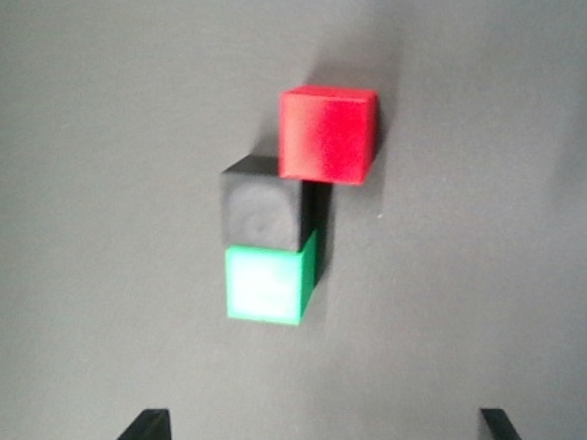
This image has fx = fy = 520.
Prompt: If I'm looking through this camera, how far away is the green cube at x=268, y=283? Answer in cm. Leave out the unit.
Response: 23.1

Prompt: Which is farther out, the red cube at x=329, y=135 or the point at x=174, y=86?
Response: point at x=174, y=86

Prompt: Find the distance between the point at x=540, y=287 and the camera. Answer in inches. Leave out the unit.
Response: 9.4

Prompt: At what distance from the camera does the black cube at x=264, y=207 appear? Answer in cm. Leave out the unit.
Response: 22.2

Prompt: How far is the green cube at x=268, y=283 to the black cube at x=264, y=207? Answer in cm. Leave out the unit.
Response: 3.4

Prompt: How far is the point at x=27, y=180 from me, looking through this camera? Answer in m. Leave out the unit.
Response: 0.284

